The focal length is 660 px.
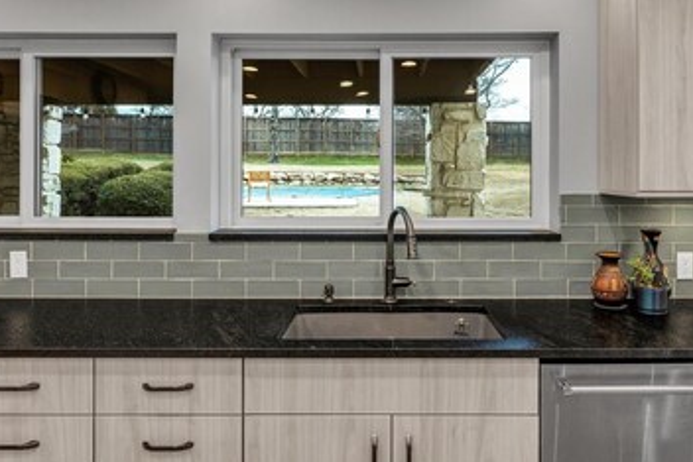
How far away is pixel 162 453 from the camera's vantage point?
201cm

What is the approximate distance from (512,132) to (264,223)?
3.69 feet

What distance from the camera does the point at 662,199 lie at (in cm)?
253

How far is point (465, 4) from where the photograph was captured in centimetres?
252

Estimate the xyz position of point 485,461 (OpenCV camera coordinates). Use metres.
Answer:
(0.41, 0.67, 1.96)

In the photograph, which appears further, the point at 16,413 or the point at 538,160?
the point at 538,160

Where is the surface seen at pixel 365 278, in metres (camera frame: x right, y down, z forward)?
(0.08, 0.19, 2.66)

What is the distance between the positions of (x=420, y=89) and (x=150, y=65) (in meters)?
1.15

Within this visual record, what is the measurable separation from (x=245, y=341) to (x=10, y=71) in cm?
170

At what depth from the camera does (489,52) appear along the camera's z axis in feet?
8.82

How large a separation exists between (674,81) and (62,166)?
2.45m

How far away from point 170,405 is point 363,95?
4.77ft

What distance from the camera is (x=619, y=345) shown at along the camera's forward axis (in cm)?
194

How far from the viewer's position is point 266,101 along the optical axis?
2.80 meters

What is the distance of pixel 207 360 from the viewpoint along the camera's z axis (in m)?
1.99

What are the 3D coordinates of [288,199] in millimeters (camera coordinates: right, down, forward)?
(-246, -140, 2839)

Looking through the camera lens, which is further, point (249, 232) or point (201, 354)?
point (249, 232)

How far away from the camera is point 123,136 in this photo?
2840 millimetres

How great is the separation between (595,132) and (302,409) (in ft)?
5.09

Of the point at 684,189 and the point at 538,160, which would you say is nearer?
the point at 684,189

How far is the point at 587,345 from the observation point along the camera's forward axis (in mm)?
1949
